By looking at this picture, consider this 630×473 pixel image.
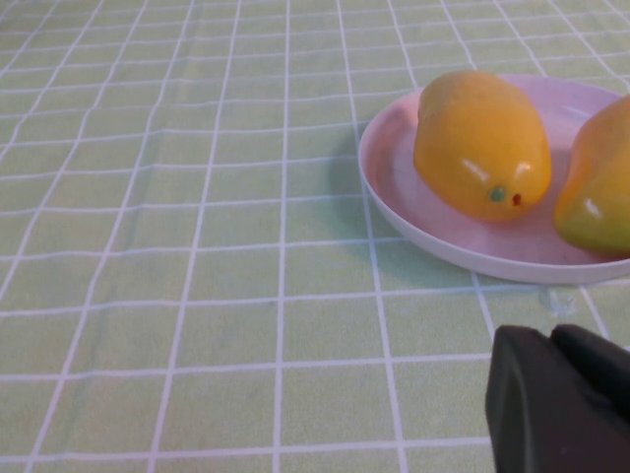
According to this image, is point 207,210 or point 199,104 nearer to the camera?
point 207,210

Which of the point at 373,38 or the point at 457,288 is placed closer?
the point at 457,288

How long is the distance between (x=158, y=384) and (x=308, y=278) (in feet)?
0.30

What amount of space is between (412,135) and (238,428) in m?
0.23

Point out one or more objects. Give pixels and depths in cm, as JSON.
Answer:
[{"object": "pink plate", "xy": [394, 186], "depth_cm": 35.5}, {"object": "fruit", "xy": [482, 143], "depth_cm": 28.9}]

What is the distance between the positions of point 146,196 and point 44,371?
13.0cm

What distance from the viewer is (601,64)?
0.46 m

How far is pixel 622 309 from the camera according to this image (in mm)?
279

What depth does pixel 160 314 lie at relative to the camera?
295 mm

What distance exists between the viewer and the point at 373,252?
1.044 feet

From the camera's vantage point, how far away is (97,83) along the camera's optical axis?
0.49 metres

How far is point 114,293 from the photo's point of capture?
0.31 meters

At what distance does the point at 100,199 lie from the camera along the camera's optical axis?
0.37m

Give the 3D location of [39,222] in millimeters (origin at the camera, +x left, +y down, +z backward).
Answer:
(161, -13, -357)

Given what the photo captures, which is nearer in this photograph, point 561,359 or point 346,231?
point 561,359

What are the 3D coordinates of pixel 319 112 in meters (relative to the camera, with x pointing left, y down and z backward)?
(-0.006, -0.096, -0.432)

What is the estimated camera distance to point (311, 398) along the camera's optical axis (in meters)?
0.25

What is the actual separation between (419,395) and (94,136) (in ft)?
0.99
